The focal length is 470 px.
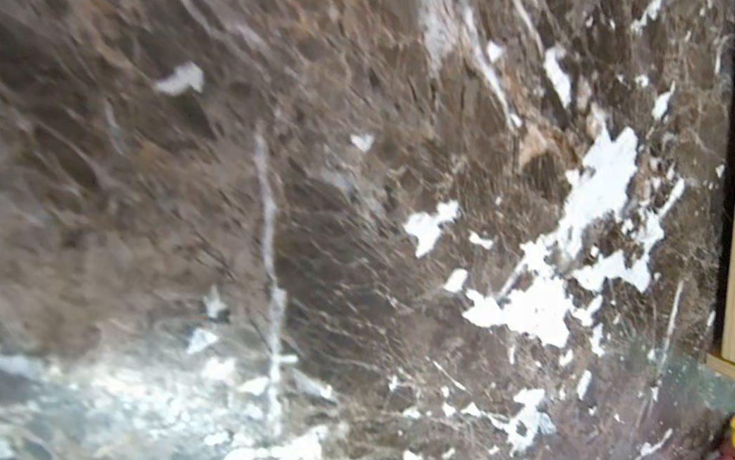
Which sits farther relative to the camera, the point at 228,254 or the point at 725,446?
the point at 725,446

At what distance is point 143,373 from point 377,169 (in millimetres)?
82

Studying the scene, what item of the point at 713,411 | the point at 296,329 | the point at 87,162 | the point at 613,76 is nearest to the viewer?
the point at 87,162

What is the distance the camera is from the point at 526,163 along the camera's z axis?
0.172 meters

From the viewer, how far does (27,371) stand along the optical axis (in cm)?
11.6

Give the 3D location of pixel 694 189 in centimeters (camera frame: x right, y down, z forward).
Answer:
(16.8, -1.9, 22.9)

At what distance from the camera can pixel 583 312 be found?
21.0 cm

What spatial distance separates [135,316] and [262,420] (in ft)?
0.159

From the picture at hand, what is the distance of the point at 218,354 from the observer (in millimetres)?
136

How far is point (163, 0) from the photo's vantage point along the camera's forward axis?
4.45 inches

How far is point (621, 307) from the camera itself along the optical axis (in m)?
0.224

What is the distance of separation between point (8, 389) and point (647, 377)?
287 mm

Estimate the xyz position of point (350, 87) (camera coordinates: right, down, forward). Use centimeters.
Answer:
(-0.4, -3.6, 13.6)

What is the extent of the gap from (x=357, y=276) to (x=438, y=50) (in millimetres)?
68

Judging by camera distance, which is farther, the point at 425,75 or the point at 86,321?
the point at 425,75

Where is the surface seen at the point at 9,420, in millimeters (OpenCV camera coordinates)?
(-83, 42, 116)

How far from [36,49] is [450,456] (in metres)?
0.179

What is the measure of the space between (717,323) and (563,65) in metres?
0.221

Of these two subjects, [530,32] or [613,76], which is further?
[613,76]

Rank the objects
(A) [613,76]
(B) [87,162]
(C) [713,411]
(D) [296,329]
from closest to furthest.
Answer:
(B) [87,162], (D) [296,329], (A) [613,76], (C) [713,411]

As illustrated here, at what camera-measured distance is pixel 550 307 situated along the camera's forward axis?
0.198m

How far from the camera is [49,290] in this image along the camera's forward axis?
115 millimetres

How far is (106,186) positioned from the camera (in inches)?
4.54
